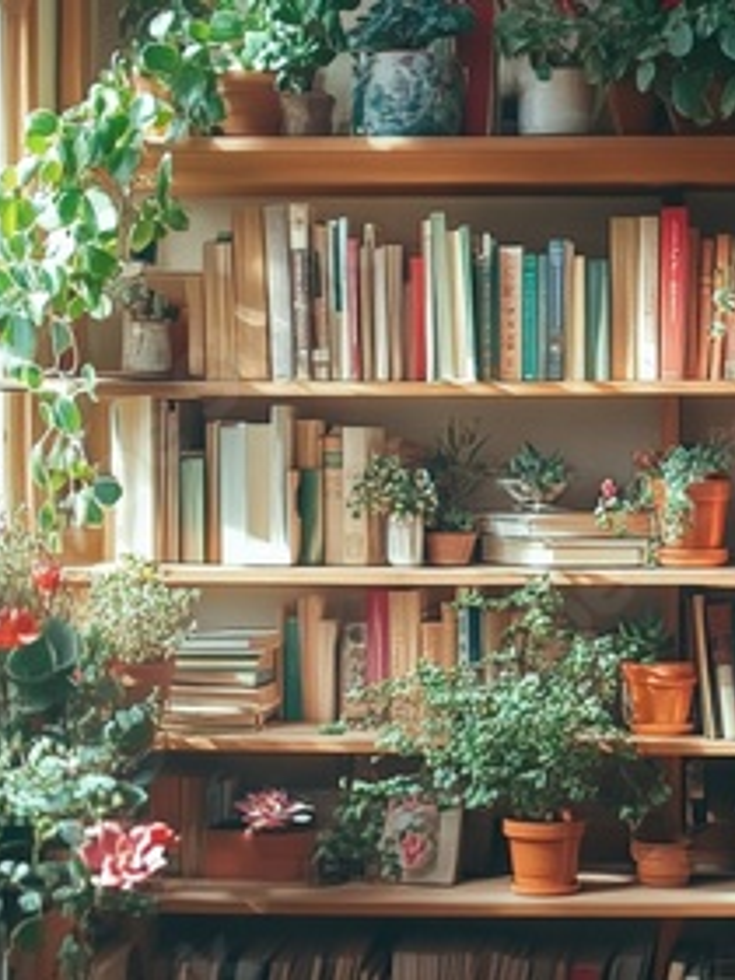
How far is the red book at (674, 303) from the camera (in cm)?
414.5
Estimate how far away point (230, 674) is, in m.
4.148
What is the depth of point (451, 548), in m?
4.207
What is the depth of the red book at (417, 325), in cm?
416.8
